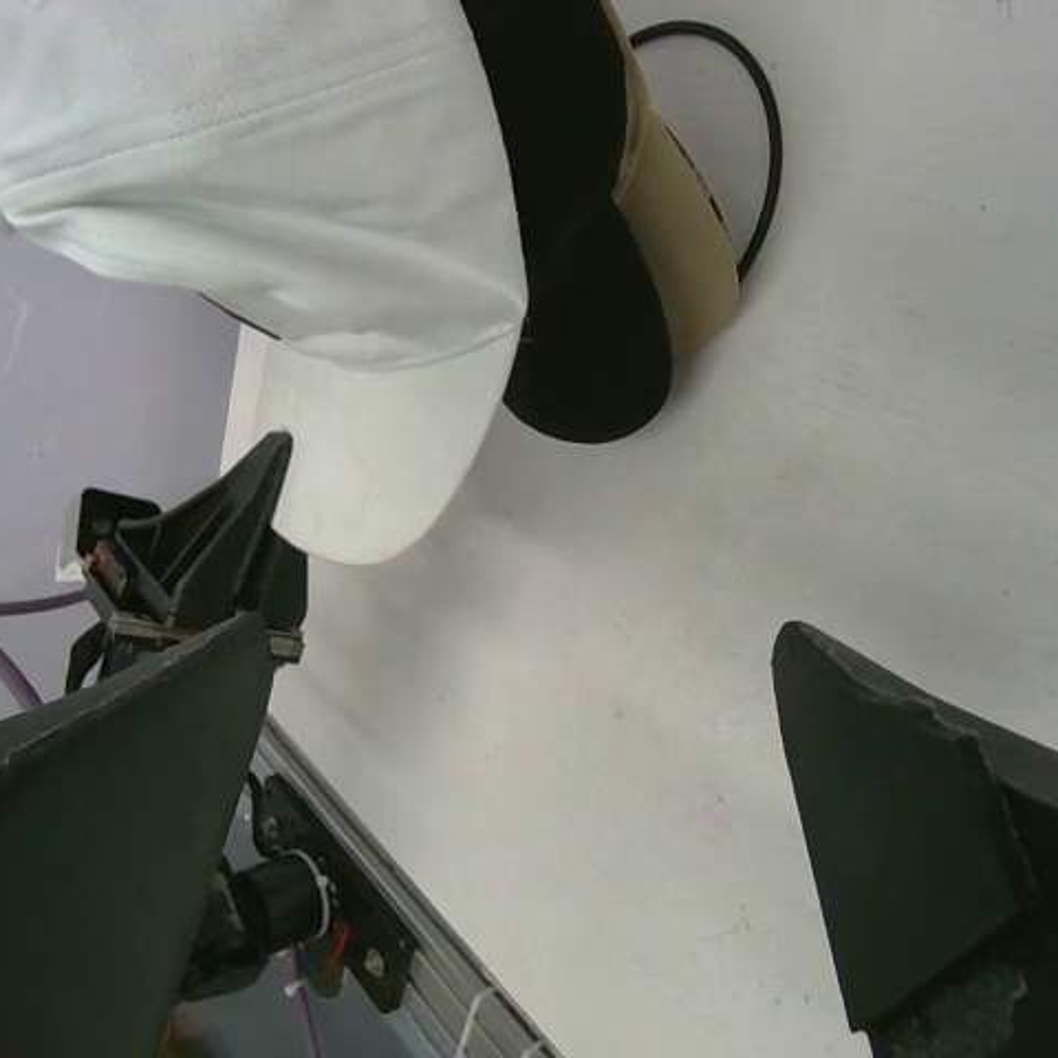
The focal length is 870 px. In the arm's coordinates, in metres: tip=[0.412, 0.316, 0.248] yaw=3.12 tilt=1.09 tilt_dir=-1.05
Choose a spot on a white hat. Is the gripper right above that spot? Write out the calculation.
White hat: pixel (287, 159)
Going straight down, the gripper lands at: (981, 580)
Gap right in the picture ~ -0.090 m
Gap up in the picture ~ 0.109 m
Picture right, in the arm's axes = (cos(yaw), sin(yaw)) = (cos(3.12), sin(3.12)) = (-1.000, 0.022)
Picture up, in the arm's axes = (-sin(yaw), cos(yaw)) = (-0.022, -1.000)
Move = gap right * picture right + gap up * picture up = -0.090 * (-1.000, 0.022) + 0.109 * (-0.022, -1.000) = (0.088, -0.111) m
New position = tip + move = (0.412, 0.316) + (0.088, -0.111) = (0.500, 0.205) m
Length of the move = sqrt(0.088**2 + (-0.111)**2) = 0.142 m
Lined up (within 0.02 m)? 0.142 >= 0.02, so no
